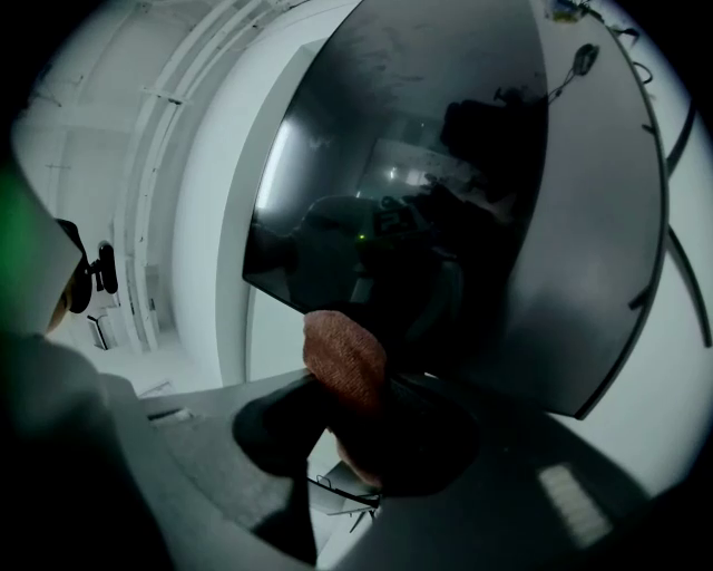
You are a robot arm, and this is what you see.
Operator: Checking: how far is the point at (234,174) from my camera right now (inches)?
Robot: Approximately 19.0 in.
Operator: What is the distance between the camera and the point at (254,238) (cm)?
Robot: Its depth is about 11.7 cm.
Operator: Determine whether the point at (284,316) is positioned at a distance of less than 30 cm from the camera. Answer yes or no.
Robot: no
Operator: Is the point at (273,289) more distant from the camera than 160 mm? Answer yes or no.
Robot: no
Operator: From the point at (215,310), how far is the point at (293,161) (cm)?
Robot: It's about 83.3 cm.
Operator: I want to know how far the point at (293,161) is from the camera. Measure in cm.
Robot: It's about 10.2 cm away.
